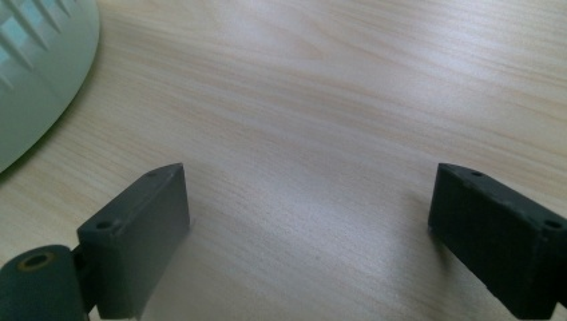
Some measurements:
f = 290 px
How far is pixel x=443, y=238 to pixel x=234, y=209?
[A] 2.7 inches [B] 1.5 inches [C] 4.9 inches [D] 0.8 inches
[A]
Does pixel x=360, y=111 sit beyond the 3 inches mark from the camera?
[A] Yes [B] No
[A]
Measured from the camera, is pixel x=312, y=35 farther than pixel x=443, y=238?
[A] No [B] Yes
[B]
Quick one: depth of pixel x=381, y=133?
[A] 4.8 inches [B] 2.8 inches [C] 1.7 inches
[A]
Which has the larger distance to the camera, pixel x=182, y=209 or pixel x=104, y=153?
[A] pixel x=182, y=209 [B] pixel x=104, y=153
[B]
